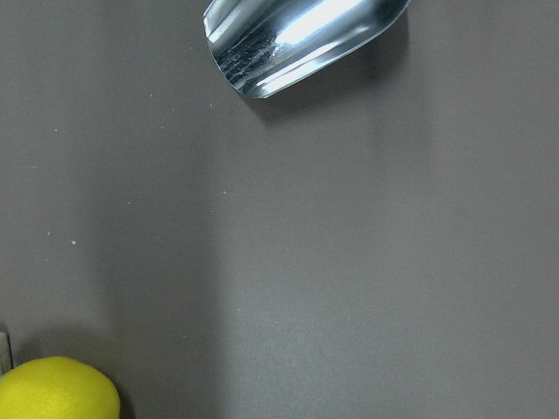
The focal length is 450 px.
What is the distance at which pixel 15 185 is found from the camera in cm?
33.2

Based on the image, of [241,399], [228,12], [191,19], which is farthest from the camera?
[241,399]

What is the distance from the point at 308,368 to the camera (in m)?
0.334

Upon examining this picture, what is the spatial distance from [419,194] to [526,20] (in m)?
0.141

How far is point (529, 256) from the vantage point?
1.053ft

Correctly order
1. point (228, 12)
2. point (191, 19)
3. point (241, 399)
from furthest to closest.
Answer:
point (241, 399) > point (191, 19) > point (228, 12)

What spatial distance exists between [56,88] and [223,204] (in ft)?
0.488

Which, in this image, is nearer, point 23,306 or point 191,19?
point 191,19

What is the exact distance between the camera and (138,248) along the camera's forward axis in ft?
1.089

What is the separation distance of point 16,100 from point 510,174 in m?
0.362

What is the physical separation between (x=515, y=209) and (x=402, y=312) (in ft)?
0.359

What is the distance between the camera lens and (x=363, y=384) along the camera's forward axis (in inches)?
13.14

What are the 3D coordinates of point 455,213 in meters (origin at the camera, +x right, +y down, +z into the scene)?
(0.126, 0.003, 0.320)

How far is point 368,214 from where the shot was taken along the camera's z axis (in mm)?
323

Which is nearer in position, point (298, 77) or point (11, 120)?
point (298, 77)

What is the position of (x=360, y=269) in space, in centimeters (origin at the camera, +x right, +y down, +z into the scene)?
(6.0, 4.4, 32.7)

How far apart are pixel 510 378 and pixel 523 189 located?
0.457ft

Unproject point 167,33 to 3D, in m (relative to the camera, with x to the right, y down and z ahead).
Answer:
(-0.081, -0.127, 0.319)

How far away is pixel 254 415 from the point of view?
1.113 ft

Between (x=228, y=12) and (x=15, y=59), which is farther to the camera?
(x=15, y=59)

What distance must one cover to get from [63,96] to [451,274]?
1.022 feet

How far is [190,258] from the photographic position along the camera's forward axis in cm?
33.1

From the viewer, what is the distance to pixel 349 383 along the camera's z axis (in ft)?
1.096
